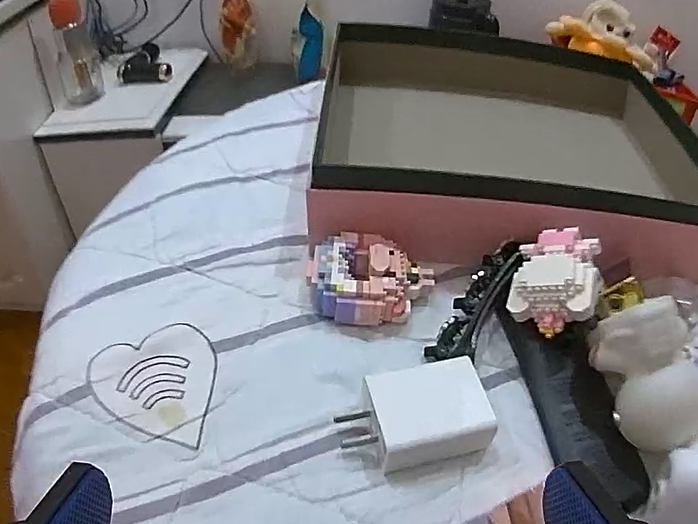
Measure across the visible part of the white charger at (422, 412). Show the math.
Physical size ≈ 6.1 cm
Edge pixels: (351, 430), (488, 397)
Apparent size = sqrt((488 - 351)^2 + (430 - 397)^2) = 141 px
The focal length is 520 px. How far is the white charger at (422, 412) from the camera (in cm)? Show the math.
Distance from the camera = focal length * physical size / apparent size = 520 * 6.1 / 141 = 22.5 cm
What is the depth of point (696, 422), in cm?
18.7
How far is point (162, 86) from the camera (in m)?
1.04
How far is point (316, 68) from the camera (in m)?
1.06
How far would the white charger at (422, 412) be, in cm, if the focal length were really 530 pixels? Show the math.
Distance from the camera = focal length * physical size / apparent size = 530 * 6.1 / 141 = 22.9 cm
